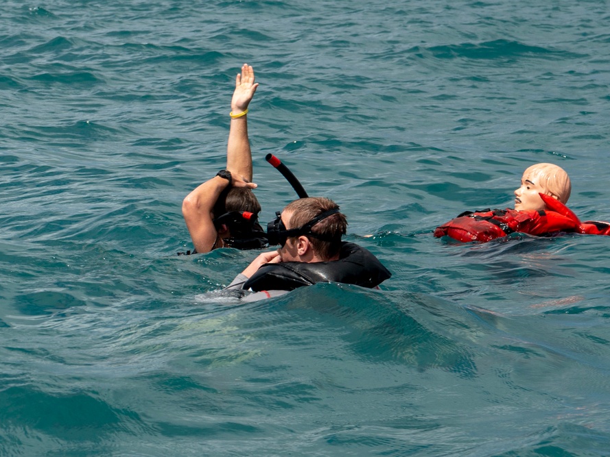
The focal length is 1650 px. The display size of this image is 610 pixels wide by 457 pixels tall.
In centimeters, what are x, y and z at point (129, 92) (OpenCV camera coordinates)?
(-312, -241, 2933)

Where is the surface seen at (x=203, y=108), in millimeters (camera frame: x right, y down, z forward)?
(-1716, -2029, 27933)

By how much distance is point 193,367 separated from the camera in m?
8.61

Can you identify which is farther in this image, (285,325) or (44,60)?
(44,60)

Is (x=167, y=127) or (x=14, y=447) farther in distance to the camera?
(x=167, y=127)

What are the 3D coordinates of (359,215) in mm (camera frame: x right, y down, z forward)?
(629, -149, 18918)

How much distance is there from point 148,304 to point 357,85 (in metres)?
18.9

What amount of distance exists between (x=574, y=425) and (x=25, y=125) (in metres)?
18.7

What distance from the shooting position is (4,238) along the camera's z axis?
52.0 ft

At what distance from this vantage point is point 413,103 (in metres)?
28.9

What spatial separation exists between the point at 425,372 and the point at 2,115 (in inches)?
725

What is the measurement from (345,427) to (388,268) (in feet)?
23.1

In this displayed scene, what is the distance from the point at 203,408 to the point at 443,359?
5.44 ft

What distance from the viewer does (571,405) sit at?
312 inches

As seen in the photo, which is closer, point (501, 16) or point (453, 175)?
point (453, 175)

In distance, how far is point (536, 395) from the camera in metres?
8.16

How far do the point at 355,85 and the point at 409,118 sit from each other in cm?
325

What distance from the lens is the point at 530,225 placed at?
16018 millimetres

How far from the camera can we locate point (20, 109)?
2672cm

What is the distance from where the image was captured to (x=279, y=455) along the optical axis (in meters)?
7.01

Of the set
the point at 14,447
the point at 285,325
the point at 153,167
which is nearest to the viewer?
the point at 14,447

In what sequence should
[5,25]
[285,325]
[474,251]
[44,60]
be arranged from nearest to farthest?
[285,325] < [474,251] < [44,60] < [5,25]

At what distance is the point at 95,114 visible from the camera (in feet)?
87.0
